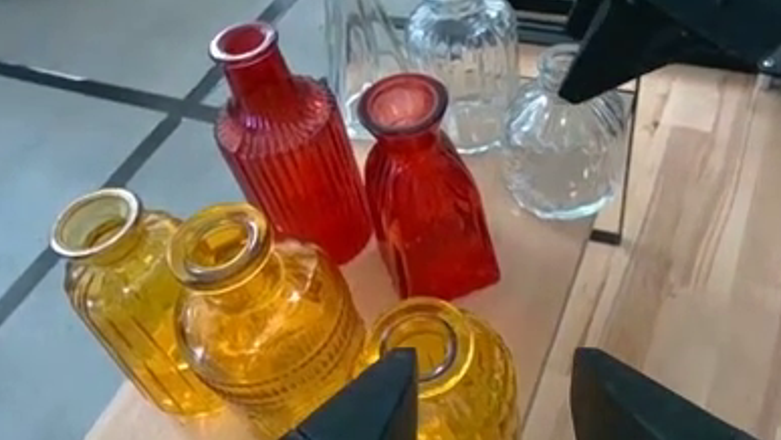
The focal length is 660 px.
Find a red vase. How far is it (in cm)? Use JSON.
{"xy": [281, 128], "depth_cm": 28.9}
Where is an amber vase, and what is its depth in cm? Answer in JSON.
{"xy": [109, 239], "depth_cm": 24.3}
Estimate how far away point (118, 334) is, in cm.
25.4
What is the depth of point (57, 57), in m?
2.570
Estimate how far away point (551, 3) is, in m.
0.711
